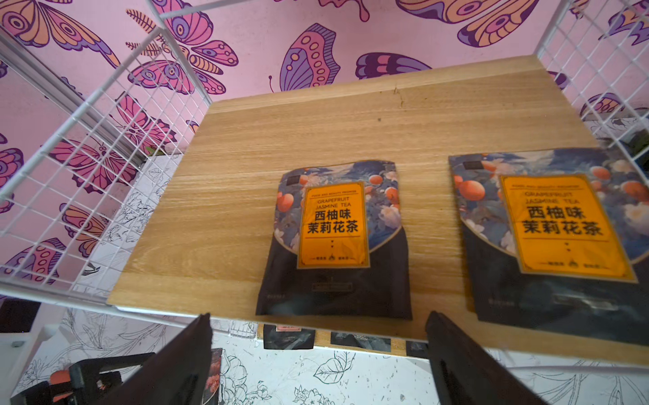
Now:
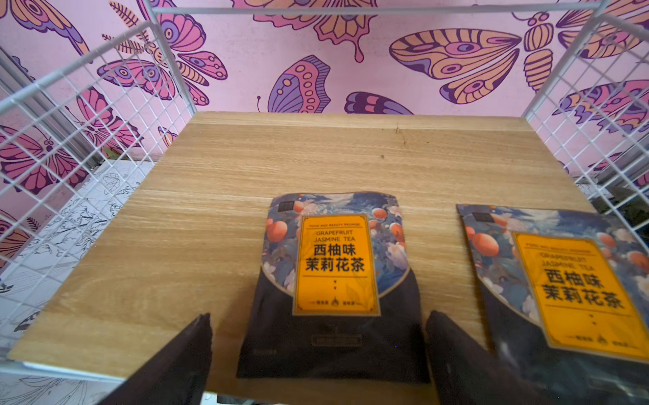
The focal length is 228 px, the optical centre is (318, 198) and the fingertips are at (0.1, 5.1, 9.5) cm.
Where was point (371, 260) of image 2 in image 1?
[364, 221]
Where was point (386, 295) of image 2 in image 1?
[375, 250]
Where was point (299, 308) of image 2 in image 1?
[302, 263]
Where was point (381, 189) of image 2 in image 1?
[378, 152]
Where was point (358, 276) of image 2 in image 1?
[352, 235]
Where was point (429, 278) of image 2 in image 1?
[416, 225]
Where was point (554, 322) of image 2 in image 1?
[529, 252]
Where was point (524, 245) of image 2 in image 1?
[510, 187]
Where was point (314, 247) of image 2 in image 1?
[315, 214]
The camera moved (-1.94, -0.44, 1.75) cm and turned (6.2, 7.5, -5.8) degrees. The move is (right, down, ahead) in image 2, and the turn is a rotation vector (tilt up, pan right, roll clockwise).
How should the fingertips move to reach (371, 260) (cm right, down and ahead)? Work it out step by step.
In image 1: (364, 221)
Lens distortion: small
With the camera's turn undone = (364, 221) rotated by (-6.2, -7.5, 5.8) degrees = (330, 249)
Parallax in x = 330 - 371 = -41 px
Pixels from centre = 330 - 318 = 12 px
Depth = (focal length · move right - pixels from centre · move ahead) / parallax = (228 · (-1.94) - 12 · 1.75) / (-41) = (-442.32 - 21) / (-41) = -463.32 / (-41) = 11.3 cm
Right of the camera ≈ 2.6 cm
Down from the camera ≈ 2.8 cm
Offset = (right, down, depth) - fingertips = (2.6, 2.8, 11.3) - (0.1, 5.1, 9.5) = (2.5, -2.3, 1.8) cm
Would the fingertips close on that exact spot? no
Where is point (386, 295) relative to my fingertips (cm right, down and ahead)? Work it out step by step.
In image 1: (375, 250)
Lens distortion: small
With the camera's turn undone = (375, 250) rotated by (-6.2, -7.5, 5.8) degrees = (339, 279)
Parallax in x = 339 - 386 = -47 px
Pixels from centre = 339 - 318 = 21 px
Depth = (focal length · move right - pixels from centre · move ahead) / parallax = (228 · (-1.94) - 21 · 1.75) / (-47) = (-442.32 - 36.75) / (-47) = -479.07 / (-47) = 10.2 cm
Right of the camera ≈ 3.0 cm
Down from the camera ≈ 4.0 cm
Offset = (right, down, depth) - fingertips = (3.0, 4.0, 10.2) - (0.1, 5.1, 9.5) = (2.9, -1.1, 0.7) cm
Would the fingertips close on that exact spot? maybe
